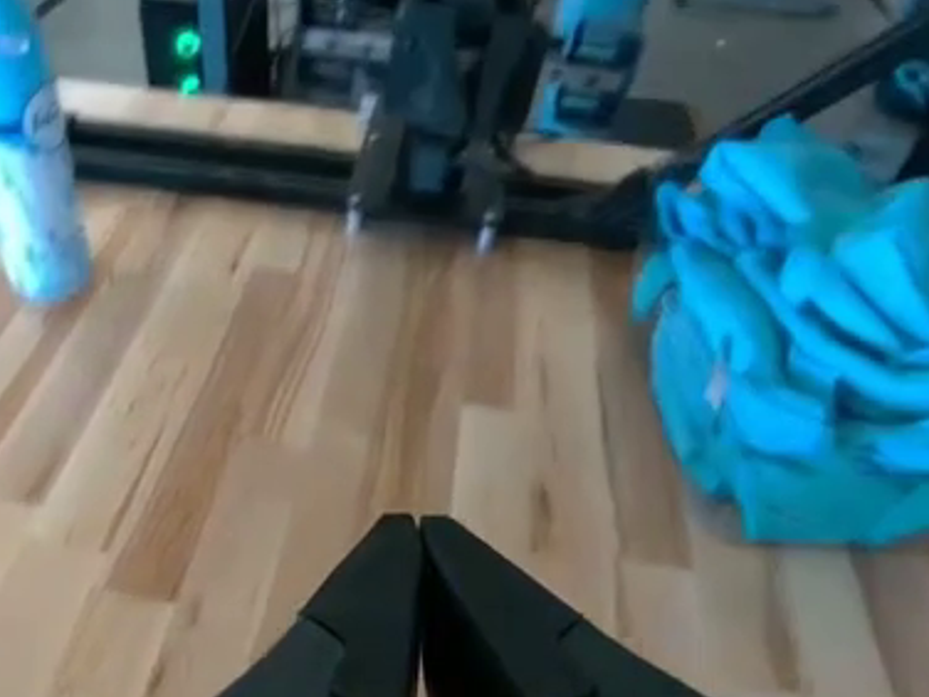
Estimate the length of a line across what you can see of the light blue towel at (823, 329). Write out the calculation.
Actual span ≈ 24.2 cm
Edge pixels: (752, 141), (901, 536)
Span in pixels = √((901 − 752)² + (536 − 141)²) = 422 px
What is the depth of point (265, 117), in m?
0.771
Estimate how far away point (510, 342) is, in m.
0.560
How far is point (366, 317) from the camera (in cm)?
57.1
